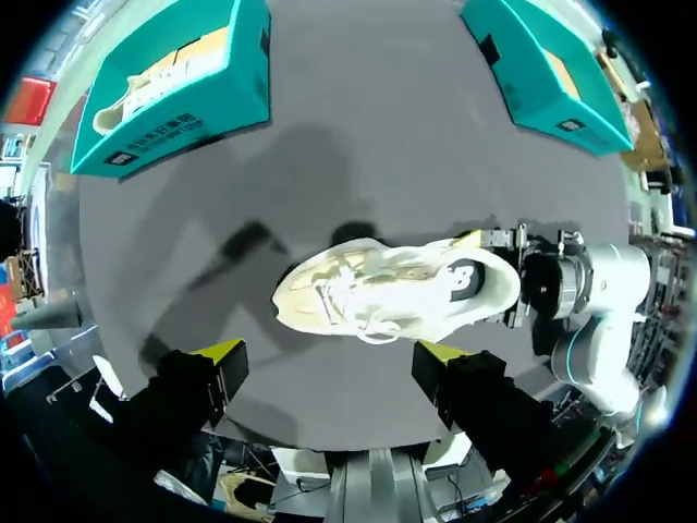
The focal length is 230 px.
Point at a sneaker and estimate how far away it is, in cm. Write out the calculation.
Position in the image: (366, 289)
Endpoints: (395, 247), (396, 337)
Apparent size = sqrt((396 - 395)^2 + (337 - 247)^2) = 90 px
True size: about 9.5 cm
Depth = focal length * true size / apparent size = 230 * 9.5 / 90 = 24.3 cm
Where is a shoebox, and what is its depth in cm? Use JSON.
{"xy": [219, 97], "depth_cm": 18.6}
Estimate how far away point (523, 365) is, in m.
0.323
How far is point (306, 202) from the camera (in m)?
0.295
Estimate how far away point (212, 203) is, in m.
0.299
